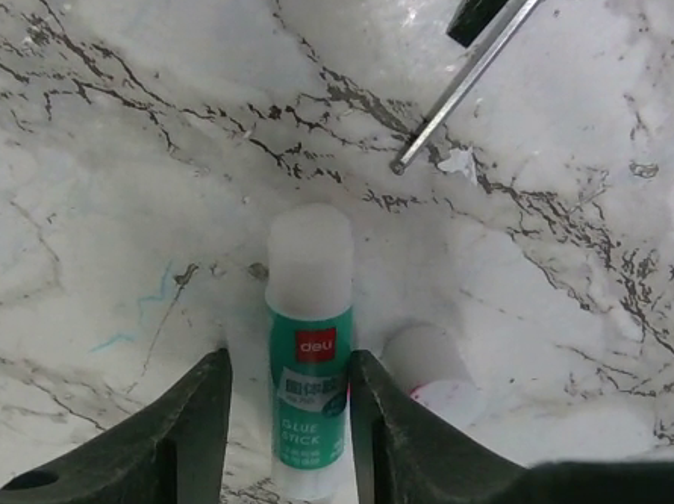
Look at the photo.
The surface at x=396, y=129 is how far from the camera?
[A] 125 mm
[B] 207 mm
[C] 75 mm
[A]

Checking: how far is the surface at x=577, y=106 from my camera right now?
[A] 83 mm
[B] 128 mm
[B]

Between the surface at x=539, y=354 and the surface at x=577, y=106, what's the distance?
[A] 130 mm
[B] 69 mm
[B]

What's the camera's distance to the surface at x=62, y=248?
[A] 128 mm
[B] 28 mm
[C] 60 mm
[D] 13 mm
[A]

Depth-wise, the surface at x=394, y=49 or the surface at x=539, y=354: which comes first?
[A] the surface at x=394, y=49
[B] the surface at x=539, y=354
[A]

Distance of the surface at x=96, y=74 from the lens?
[A] 467 mm
[B] 111 mm
[C] 228 mm
[B]

what's the real distance the surface at x=96, y=74 to the surface at x=62, y=248
[A] 40 mm
[B] 82 mm
[A]

